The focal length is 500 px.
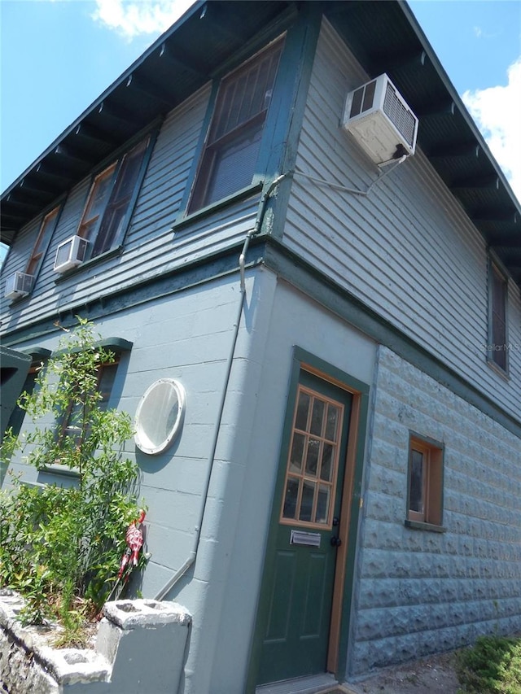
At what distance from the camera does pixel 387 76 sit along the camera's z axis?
5.19 metres

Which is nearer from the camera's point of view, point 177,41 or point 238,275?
point 238,275

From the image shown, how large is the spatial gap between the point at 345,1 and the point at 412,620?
6205 millimetres

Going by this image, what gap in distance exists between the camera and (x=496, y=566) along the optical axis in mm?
7023

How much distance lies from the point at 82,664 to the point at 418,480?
14.0 feet

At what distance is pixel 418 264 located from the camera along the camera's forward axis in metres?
6.45

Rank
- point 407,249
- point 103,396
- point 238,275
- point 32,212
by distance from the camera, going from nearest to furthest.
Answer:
point 238,275, point 103,396, point 407,249, point 32,212

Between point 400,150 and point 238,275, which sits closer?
point 238,275

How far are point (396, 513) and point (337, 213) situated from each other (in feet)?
10.0

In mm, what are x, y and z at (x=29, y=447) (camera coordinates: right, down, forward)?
(-2846, 1245, 6168)

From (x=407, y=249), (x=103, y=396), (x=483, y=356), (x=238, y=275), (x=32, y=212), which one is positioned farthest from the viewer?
(x=32, y=212)

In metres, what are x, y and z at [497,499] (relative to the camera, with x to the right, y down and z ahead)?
(3.56, 2.28, 7.50)

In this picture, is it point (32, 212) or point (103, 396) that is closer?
point (103, 396)

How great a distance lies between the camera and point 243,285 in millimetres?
3932

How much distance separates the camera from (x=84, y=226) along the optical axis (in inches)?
306

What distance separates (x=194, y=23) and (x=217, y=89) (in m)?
0.70

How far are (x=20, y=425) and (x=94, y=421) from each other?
268cm

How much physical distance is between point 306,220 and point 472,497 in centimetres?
455

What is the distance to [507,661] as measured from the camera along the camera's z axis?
15.4 feet

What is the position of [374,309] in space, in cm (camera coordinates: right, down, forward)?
(120, -39, 525)

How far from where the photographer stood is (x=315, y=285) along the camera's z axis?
176 inches

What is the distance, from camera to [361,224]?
17.6 feet

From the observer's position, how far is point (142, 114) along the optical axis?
7.13 metres
